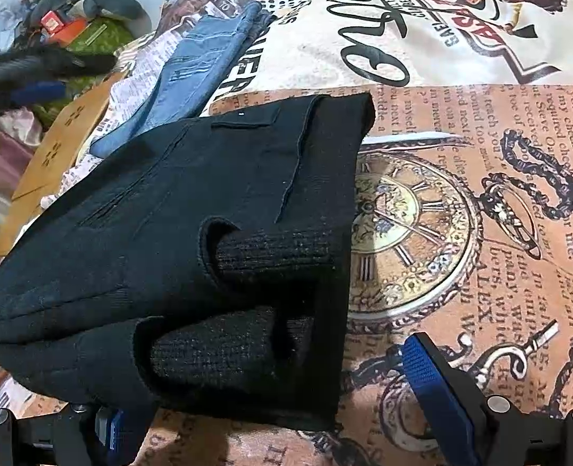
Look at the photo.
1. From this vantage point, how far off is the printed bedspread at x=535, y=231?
approx. 5.9 in
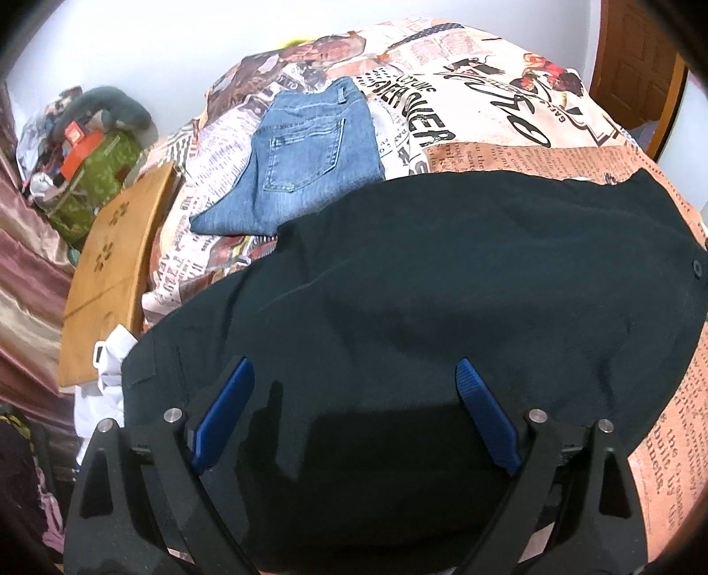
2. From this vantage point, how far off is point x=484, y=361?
approx. 4.3 in
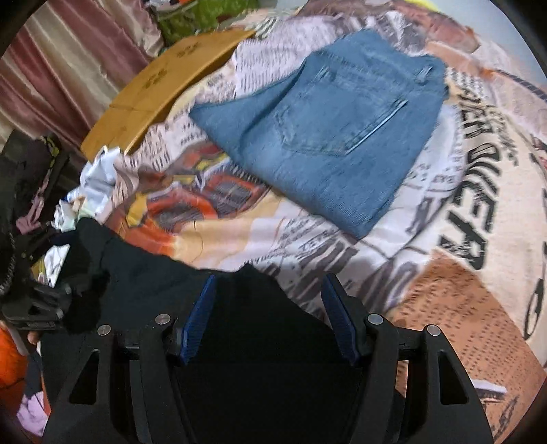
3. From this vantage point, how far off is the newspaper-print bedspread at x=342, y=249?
approx. 5.3 in
